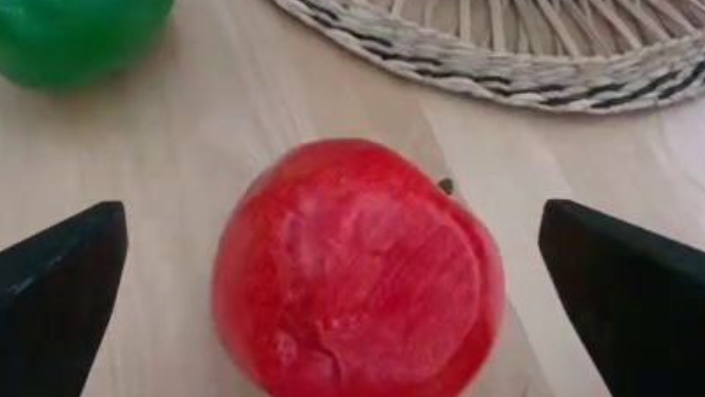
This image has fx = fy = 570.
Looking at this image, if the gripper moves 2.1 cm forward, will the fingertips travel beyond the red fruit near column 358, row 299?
Yes
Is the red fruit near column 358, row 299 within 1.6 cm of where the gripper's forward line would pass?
No
